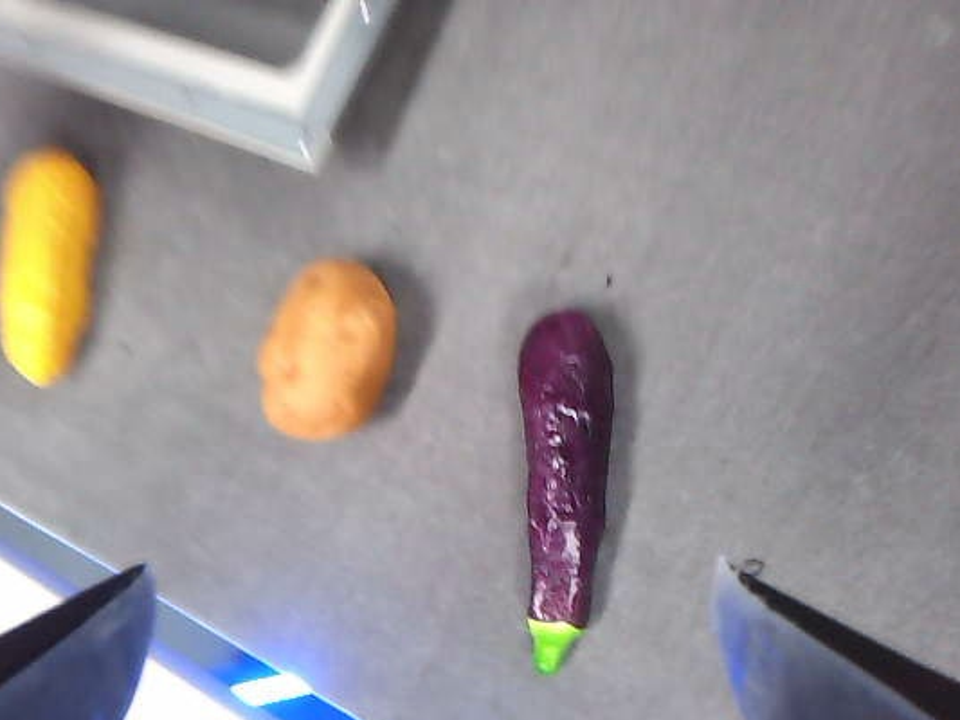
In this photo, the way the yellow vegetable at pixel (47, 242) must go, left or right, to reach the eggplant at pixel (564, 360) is right.
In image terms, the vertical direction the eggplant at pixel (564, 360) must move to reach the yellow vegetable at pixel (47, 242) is up.
